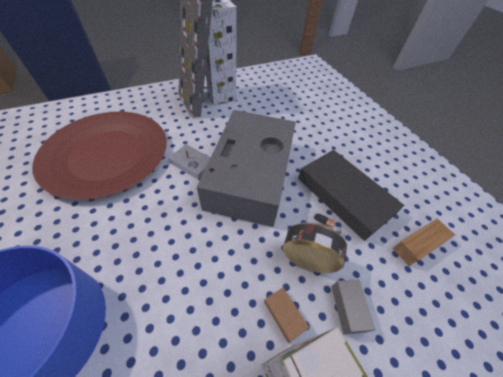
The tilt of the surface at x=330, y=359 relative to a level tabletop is 0 deg.
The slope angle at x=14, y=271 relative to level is 89 deg.
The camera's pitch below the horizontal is 53 deg.
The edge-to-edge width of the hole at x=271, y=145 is 4.1 cm.
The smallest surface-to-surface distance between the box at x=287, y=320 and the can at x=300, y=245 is 4.1 cm.
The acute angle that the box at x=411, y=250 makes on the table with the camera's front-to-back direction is 57 deg.
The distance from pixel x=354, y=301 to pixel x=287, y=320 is 9.1 cm.
